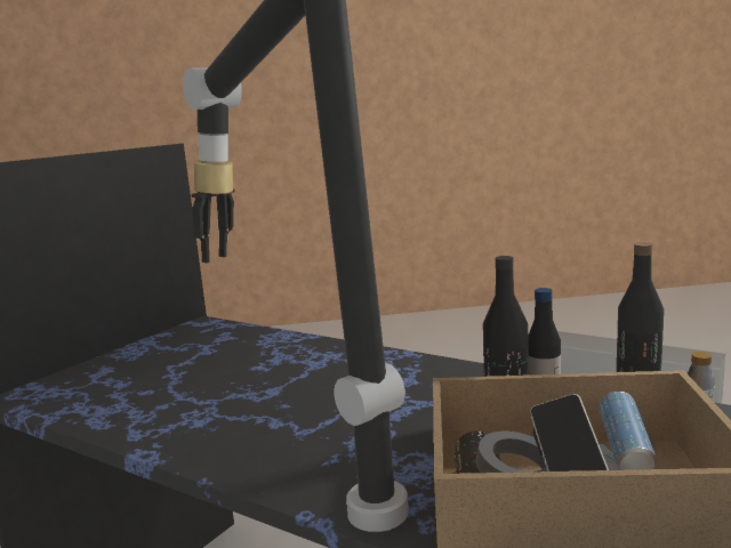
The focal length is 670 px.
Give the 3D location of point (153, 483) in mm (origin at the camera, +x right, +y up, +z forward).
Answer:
(-574, -570, 1830)

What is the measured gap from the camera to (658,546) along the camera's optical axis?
793 millimetres

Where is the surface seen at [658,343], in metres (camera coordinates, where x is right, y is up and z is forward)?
(0.507, -0.120, 1.132)

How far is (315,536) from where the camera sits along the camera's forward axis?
3.047 feet

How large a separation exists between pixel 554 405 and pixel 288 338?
884 mm

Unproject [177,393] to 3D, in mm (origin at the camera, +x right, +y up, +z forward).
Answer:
(-390, -249, 1401)

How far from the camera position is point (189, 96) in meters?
1.082

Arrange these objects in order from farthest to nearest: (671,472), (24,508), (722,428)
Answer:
(24,508)
(722,428)
(671,472)

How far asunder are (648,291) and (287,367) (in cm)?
78.0

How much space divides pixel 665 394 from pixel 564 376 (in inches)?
6.37

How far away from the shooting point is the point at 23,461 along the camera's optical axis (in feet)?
4.995

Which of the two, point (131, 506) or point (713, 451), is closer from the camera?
point (713, 451)

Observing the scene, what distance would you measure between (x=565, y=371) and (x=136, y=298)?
184.7 cm

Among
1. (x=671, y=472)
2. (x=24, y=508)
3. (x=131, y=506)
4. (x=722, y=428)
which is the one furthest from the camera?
(x=131, y=506)

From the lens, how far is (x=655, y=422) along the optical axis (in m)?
1.058

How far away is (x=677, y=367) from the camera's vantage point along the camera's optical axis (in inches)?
100.46

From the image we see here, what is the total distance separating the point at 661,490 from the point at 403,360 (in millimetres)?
764

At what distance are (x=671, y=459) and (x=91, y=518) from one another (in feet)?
4.497

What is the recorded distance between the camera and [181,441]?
119.5 centimetres

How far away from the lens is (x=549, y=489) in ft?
2.580

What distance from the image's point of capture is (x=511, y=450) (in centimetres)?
94.6
